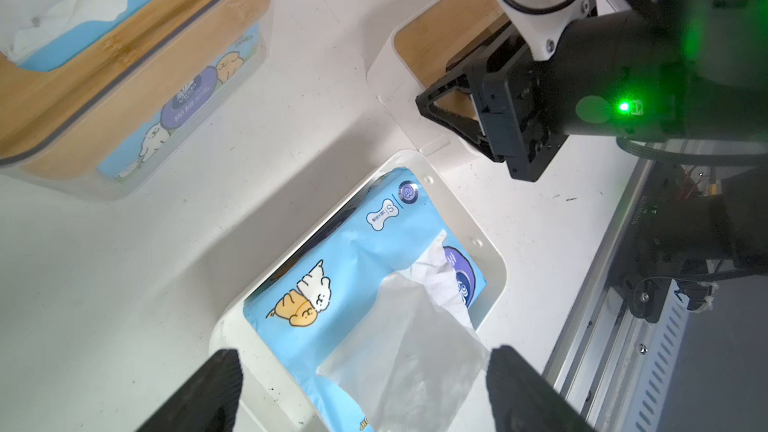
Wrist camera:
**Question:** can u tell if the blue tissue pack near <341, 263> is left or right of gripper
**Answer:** left

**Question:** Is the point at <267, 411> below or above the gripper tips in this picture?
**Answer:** below

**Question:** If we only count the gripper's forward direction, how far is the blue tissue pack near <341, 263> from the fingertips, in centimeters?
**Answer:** 9 cm

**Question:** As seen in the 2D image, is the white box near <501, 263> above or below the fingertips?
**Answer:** above

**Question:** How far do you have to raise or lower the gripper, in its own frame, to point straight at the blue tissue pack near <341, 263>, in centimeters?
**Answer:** down by 4 cm

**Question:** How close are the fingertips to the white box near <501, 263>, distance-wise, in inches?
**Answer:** 7 in

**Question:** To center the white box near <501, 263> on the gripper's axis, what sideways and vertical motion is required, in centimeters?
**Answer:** right by 10 cm, down by 8 cm

